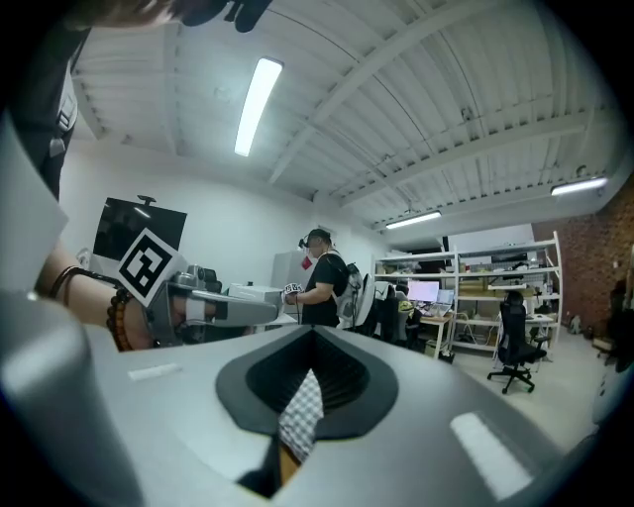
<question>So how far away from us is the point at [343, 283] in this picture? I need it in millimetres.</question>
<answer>around 1585 mm</answer>
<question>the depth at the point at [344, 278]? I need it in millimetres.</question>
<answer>around 1584 mm</answer>
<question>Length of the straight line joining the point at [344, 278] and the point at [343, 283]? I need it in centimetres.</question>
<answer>around 5.6 cm</answer>
